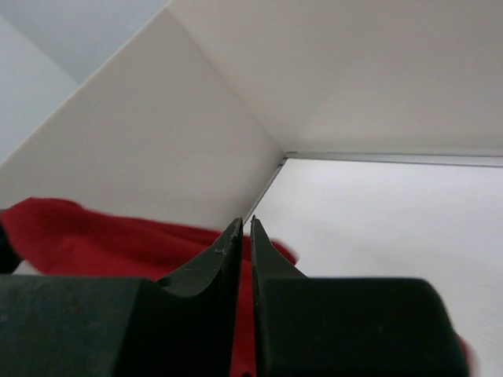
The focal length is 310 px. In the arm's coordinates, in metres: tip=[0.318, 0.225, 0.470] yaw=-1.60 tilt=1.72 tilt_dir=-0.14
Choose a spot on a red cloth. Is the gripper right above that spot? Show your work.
Red cloth: pixel (65, 239)
Where the gripper would land: below the picture
Gap right in the picture ≈ -0.202 m
Gap up in the picture ≈ 0.082 m
Picture right, in the arm's axes = (cos(yaw), sin(yaw)) = (cos(-1.60), sin(-1.60)) = (-0.029, -1.000)
Picture up, in the arm's axes = (-sin(yaw), cos(yaw)) = (1.000, -0.029)
Move = gap right · picture right + gap up · picture up = -0.202 · (-0.029, -1.000) + 0.082 · (1.000, -0.029) = (0.088, 0.200) m
Goal = tip + move = (0.318, 0.225) + (0.088, 0.200) = (0.406, 0.425) m
Distance to move = √(0.088² + 0.200²) = 0.219 m
Lined up (within 0.02 m)? 0.219 ≥ 0.02, so no
